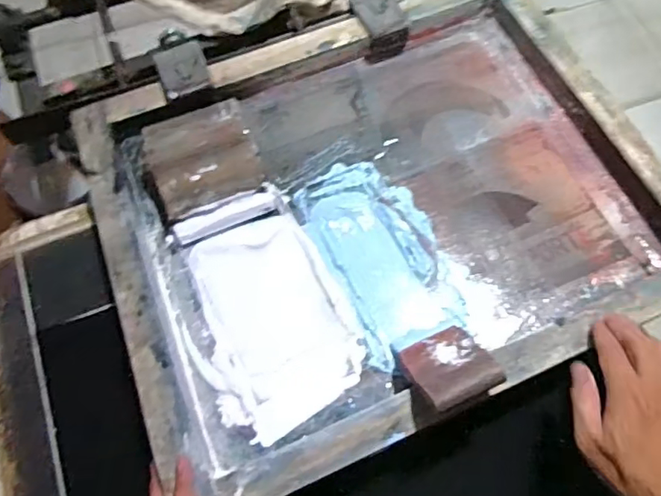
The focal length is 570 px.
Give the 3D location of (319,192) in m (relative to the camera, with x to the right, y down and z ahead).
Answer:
(-0.011, -0.063, 0.631)

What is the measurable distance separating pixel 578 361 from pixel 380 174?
284mm

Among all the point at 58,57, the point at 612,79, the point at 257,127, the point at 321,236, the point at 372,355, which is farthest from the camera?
the point at 58,57

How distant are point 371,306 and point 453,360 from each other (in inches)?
4.33

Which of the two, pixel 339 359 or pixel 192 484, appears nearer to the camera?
pixel 192 484

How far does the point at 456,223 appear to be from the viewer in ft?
1.971

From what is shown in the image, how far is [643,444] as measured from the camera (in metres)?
0.408

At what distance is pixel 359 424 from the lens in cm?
48.4

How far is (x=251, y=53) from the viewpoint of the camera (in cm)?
67.1

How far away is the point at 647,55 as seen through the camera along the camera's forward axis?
1.621m

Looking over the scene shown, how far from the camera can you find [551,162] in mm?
627

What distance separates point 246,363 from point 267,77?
0.333m

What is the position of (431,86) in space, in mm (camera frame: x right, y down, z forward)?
(124, -198, 675)

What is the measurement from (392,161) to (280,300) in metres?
0.201

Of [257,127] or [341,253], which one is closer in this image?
[341,253]

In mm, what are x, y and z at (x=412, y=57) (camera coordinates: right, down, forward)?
(103, -238, 688)

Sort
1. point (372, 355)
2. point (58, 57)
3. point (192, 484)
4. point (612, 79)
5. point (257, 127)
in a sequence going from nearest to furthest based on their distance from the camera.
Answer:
point (192, 484) → point (372, 355) → point (257, 127) → point (612, 79) → point (58, 57)

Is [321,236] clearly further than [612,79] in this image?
No

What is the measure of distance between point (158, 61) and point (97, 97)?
3.20 inches

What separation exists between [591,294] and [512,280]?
0.257ft

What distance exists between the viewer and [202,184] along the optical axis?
611 mm

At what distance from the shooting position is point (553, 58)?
642 mm

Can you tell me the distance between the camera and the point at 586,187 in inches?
24.03
